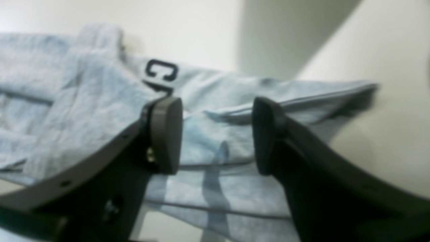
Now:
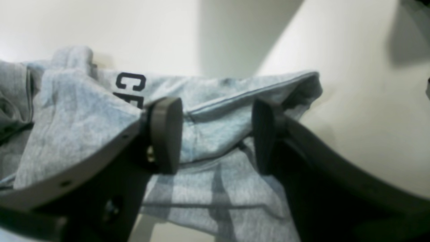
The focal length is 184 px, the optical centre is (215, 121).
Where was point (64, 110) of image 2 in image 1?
[88, 93]
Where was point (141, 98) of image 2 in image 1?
[171, 89]
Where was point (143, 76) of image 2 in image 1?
[176, 65]
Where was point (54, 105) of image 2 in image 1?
[77, 87]
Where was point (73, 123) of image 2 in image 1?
[96, 109]
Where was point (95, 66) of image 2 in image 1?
[123, 48]
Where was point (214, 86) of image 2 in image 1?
[252, 85]
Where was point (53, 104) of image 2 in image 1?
[76, 86]
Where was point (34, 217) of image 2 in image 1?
on the gripper
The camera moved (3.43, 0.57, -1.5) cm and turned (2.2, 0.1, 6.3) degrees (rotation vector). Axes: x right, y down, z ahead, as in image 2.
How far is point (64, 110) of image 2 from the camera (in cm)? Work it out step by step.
Same point in image 1: (88, 93)
Lens distortion: small
Corrected for the turn = (88, 93) rotated by (-2.2, -0.1, -6.3) degrees = (86, 114)
Disparity in x = 86 − 64 = 22 px
Pixels from centre = 86 − 215 = -129 px
Depth = (focal length × move right − pixels from centre × move ahead) ÷ disparity = (184 × 3.43 − (-129) × (-1.5)) ÷ 22 = (631.12 − 193.5) ÷ 22 = 437.62 ÷ 22 = 19.9 cm
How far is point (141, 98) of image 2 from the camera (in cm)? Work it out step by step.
Same point in image 1: (171, 89)
Lens distortion: small
Corrected for the turn = (171, 89) rotated by (-2.2, -0.1, -6.3) degrees = (168, 101)
Disparity in x = 168 − 141 = 27 px
Pixels from centre = 168 − 215 = -47 px
Depth = (focal length × move right − pixels from centre × move ahead) ÷ disparity = (184 × 3.43 − (-47) × (-1.5)) ÷ 27 = (631.12 − 70.5) ÷ 27 = 560.62 ÷ 27 = 20.8 cm
